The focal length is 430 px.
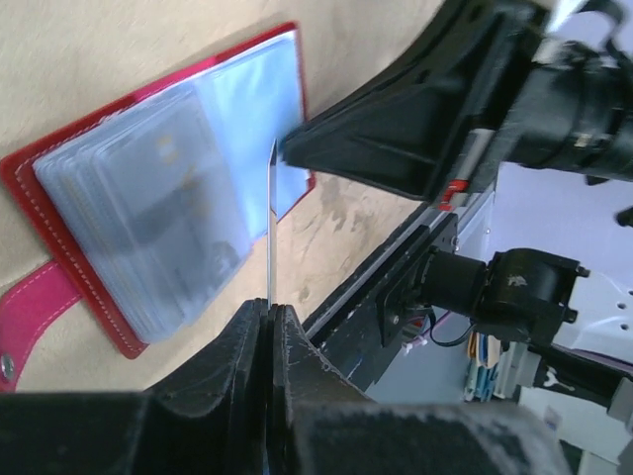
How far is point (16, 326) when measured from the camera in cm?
14.1

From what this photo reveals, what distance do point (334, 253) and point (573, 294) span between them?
0.739 feet

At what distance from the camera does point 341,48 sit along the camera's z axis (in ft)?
0.92

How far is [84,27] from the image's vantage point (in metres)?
0.15

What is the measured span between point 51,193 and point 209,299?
0.09m

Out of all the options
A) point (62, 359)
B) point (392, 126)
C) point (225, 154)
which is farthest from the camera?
point (392, 126)

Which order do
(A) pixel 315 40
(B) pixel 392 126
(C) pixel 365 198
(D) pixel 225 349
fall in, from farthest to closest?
(C) pixel 365 198
(A) pixel 315 40
(B) pixel 392 126
(D) pixel 225 349

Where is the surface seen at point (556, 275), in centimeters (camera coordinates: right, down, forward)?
(22.1, 3.5, 40.6)

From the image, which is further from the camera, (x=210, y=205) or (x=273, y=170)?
(x=273, y=170)

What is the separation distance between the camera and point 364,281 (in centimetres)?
39.6

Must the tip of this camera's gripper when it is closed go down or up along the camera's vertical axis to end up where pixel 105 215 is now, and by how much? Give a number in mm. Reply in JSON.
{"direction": "up", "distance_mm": 33}

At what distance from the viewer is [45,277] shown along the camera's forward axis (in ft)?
0.51

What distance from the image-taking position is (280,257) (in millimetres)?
280

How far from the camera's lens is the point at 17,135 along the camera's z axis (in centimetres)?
13.7

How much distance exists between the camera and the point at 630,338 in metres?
0.37

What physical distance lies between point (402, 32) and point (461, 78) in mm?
163

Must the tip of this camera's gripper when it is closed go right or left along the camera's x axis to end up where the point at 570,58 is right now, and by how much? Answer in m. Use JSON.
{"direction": "right", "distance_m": 0.137}

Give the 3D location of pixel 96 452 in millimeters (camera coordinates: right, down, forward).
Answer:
(-16, 15, 29)

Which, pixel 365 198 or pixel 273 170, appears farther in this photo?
pixel 365 198

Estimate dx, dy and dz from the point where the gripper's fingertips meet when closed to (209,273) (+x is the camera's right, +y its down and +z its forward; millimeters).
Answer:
(-36, -7, 57)

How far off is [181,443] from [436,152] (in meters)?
0.21

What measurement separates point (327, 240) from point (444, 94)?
5.74 inches

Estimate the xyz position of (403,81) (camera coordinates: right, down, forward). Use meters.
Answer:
(0.042, -0.077, 0.213)

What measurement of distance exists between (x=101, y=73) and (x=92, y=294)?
8.7cm

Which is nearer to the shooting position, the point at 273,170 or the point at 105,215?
the point at 105,215

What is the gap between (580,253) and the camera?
67.5 cm

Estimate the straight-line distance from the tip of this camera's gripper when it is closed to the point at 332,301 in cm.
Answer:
21.4
